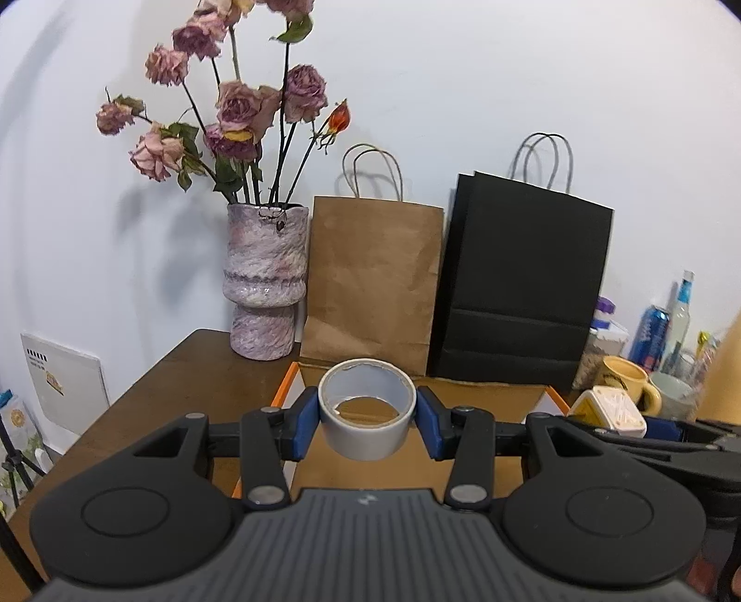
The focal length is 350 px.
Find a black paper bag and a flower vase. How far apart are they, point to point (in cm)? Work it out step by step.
Black paper bag: pixel (526, 251), depth ≈ 46.2 cm
Flower vase: pixel (266, 251), depth ≈ 45.8 cm
Difference across the image ≈ 36.9 cm
Depth difference = 46.2 − 45.8 = 0.4 cm
Total distance = √(difference across the image² + depth difference²) = √(36.9² + 0.4²) = 36.9 cm
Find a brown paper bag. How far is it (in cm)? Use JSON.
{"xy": [374, 253], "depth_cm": 51.9}
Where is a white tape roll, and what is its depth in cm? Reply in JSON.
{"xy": [351, 379], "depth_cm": 15.6}
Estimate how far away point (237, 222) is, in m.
0.450
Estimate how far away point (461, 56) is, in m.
0.462
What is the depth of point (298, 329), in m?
0.593
